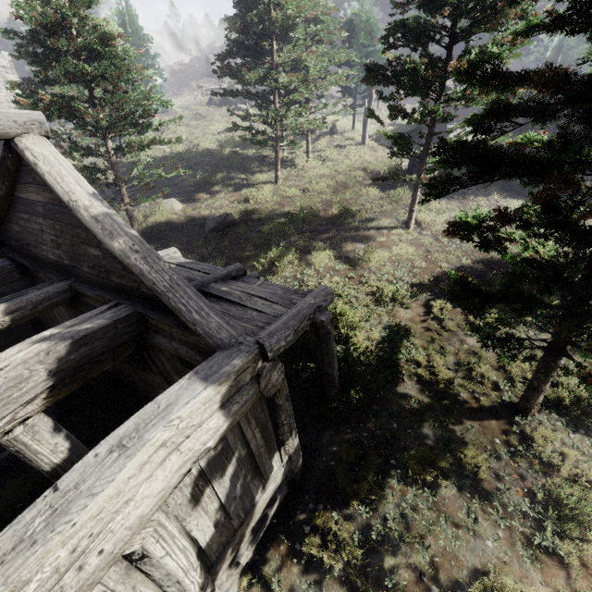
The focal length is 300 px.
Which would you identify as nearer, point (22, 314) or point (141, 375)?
point (22, 314)

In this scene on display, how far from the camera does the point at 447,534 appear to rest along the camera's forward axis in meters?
5.41

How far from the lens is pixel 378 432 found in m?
6.88

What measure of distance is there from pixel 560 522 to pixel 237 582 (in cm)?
597

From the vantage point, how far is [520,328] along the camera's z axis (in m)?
9.63

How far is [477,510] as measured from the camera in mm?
5691

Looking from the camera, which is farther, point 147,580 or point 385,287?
point 385,287

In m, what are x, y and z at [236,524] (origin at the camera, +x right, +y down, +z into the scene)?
(-0.92, 3.52, 4.57)

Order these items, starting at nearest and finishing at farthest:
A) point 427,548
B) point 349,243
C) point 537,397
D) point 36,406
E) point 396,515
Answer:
point 36,406
point 427,548
point 396,515
point 537,397
point 349,243

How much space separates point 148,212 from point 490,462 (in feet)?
59.7

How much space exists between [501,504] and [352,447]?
116 inches

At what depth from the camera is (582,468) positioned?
250 inches

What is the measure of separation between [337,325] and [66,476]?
7.54 meters

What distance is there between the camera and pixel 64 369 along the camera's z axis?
4.11 metres

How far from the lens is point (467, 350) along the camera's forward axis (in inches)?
355

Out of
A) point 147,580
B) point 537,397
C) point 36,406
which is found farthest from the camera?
point 537,397

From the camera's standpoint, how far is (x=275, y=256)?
13180mm

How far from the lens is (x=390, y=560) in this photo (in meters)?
5.18

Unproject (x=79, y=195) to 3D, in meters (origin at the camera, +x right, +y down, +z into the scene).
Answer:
(-3.33, -1.54, 4.54)

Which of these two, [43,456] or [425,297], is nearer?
[43,456]

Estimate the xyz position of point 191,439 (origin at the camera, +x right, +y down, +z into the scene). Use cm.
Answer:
(-115, 159, 327)

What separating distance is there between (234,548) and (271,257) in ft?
32.3

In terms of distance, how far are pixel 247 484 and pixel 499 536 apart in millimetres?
4755
